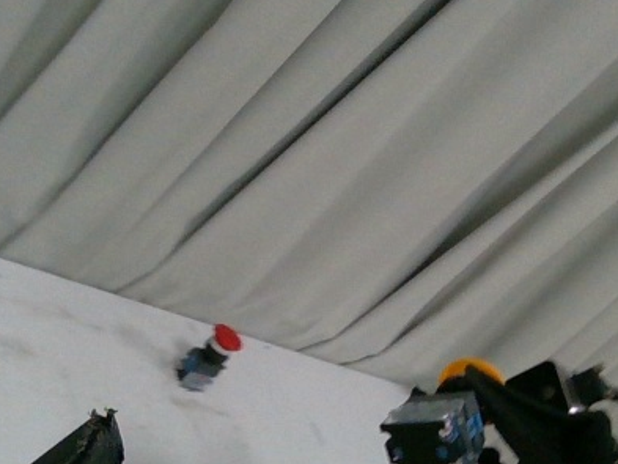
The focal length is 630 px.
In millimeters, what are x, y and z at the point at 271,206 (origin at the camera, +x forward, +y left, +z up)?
(698, 42, 27)

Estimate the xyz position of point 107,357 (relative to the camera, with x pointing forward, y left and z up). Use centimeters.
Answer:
(62.7, 20.4, -12.8)

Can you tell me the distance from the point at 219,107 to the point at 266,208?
0.518ft

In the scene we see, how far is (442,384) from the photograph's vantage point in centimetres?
33.8

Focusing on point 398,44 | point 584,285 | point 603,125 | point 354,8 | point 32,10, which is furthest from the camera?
point 584,285

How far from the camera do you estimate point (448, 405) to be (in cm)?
30.5

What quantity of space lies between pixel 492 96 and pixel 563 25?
103 mm

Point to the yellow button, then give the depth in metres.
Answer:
(439, 433), 0.288 metres

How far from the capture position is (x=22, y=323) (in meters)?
0.58

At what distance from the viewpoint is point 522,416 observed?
326mm

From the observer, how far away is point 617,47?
752 millimetres

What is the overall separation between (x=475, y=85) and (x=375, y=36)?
0.632 ft

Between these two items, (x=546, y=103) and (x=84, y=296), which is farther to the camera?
(x=546, y=103)

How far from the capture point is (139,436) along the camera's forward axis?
0.57 metres

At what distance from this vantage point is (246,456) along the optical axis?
0.66m

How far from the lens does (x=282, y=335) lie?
88.8cm

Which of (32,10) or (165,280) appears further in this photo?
(165,280)

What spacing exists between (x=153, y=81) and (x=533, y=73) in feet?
1.45
